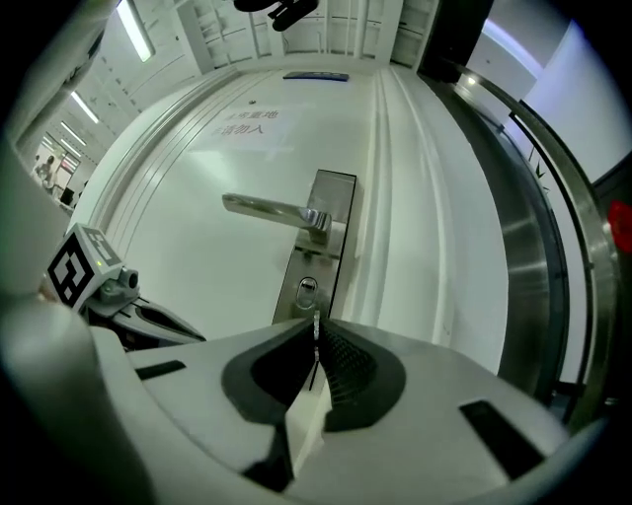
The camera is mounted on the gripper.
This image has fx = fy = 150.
- the point at (276, 117) minus the point at (286, 154) depth (centimetres): 4.8
- the point at (234, 160) minus the point at (319, 246) depth (centimetres): 6.2
- the point at (275, 195) minus the point at (374, 209) depth (centimetres): 3.1
- Distance (the point at (319, 246), the point at (275, 195)) (centimetres): 11.4
- the point at (374, 209) to the point at (276, 117) dist (centimetres): 34.6
